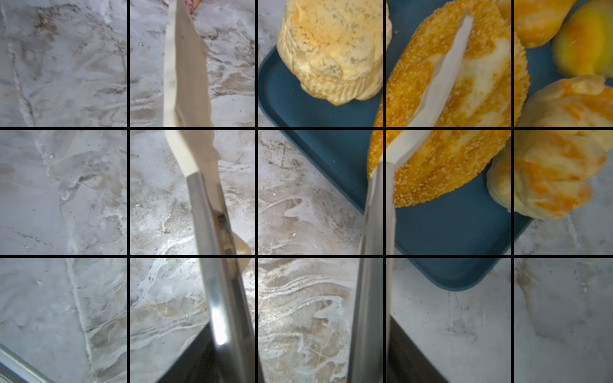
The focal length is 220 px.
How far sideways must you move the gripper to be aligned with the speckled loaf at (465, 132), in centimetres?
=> right by 10.9 cm
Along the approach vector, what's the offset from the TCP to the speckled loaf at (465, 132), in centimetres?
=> 7.9 cm
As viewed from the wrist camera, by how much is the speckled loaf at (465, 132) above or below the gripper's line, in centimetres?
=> up by 5.5 cm
